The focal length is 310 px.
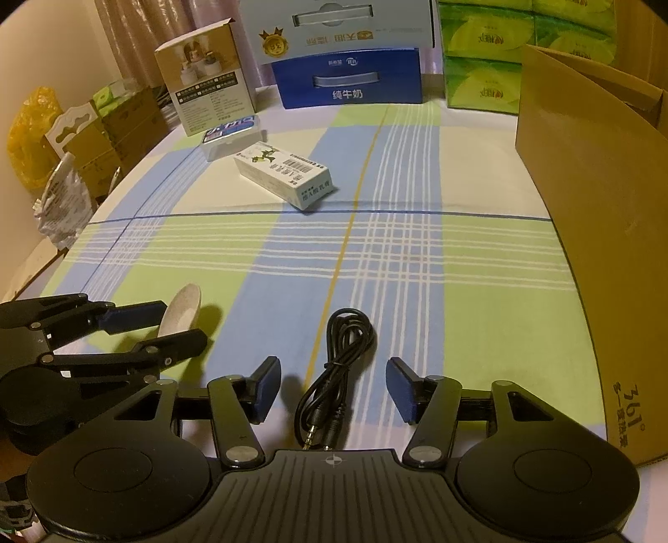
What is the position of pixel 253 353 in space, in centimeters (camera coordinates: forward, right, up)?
(19.4, -5.1, -4.1)

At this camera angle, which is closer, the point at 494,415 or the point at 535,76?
the point at 494,415

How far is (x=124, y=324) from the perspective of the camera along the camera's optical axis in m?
0.18

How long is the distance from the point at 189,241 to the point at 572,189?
0.34 meters

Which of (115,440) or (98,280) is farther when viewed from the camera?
(98,280)

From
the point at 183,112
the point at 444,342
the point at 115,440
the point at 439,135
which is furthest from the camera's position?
the point at 183,112

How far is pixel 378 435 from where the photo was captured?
148 millimetres

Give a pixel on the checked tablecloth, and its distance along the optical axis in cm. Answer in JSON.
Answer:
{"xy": [418, 259], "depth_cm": 22.0}

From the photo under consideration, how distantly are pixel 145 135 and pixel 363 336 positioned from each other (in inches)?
52.53

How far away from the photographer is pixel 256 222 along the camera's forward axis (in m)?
0.28

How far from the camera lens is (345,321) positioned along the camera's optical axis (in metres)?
0.19

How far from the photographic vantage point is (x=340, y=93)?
420 mm

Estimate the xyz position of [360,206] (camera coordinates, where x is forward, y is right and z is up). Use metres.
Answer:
(0.267, 0.025, 0.072)

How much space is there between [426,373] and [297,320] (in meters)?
0.09

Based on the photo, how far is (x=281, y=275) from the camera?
23.3 centimetres

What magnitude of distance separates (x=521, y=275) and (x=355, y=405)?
14.6cm

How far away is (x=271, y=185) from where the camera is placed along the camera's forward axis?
29.4 cm

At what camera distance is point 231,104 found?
0.46 metres
